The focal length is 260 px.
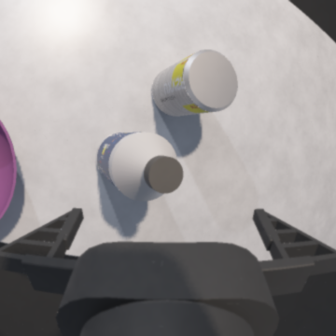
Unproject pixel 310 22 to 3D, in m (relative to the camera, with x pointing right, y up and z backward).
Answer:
(0.338, 0.345, -0.492)

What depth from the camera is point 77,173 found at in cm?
34.2

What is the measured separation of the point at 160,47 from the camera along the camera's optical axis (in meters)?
0.364

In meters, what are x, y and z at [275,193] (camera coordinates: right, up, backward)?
(0.213, -0.051, -0.493)

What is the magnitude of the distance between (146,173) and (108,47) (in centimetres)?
22.6

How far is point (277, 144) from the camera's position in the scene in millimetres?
480

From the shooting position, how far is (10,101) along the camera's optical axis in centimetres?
29.3

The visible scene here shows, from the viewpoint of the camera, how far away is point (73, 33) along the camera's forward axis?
1.026ft

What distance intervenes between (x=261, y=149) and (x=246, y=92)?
0.110 metres

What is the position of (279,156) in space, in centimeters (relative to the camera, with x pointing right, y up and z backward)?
(22.0, 2.3, -48.6)

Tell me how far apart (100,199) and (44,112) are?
0.467 feet

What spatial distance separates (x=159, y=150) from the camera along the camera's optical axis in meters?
0.231

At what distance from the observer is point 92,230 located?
360mm

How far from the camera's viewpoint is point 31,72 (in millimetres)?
299

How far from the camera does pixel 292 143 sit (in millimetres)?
497
